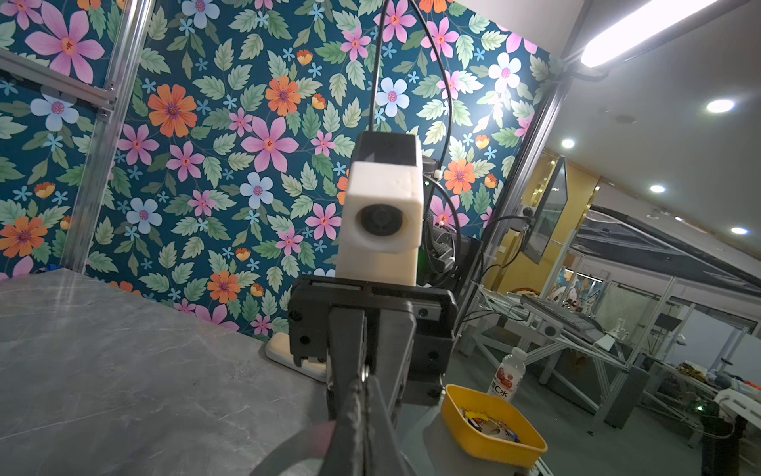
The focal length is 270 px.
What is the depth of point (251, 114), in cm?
67.4
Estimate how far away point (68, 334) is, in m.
0.48
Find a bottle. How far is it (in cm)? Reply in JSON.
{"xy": [511, 371], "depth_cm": 80.3}
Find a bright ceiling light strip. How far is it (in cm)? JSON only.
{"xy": [659, 14], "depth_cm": 45.1}
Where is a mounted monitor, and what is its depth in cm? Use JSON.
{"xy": [553, 200], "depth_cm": 63.1}
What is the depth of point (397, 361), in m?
0.13
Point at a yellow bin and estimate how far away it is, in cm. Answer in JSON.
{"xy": [484, 447], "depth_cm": 58.8}
